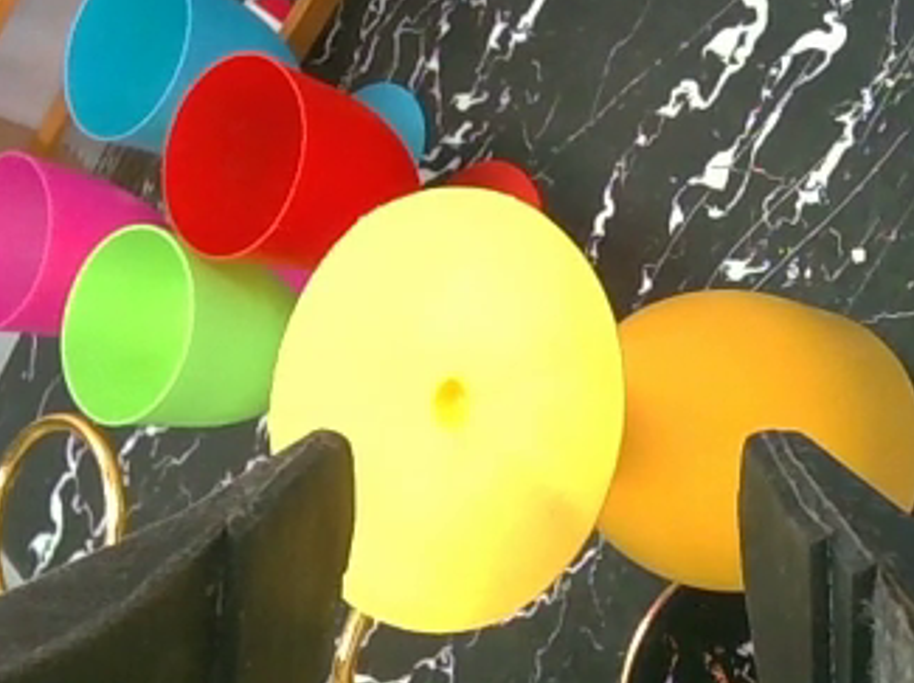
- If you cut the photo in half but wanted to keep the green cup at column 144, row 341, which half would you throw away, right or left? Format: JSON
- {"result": "right"}
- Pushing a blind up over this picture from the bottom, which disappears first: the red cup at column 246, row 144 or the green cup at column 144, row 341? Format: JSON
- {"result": "the green cup"}
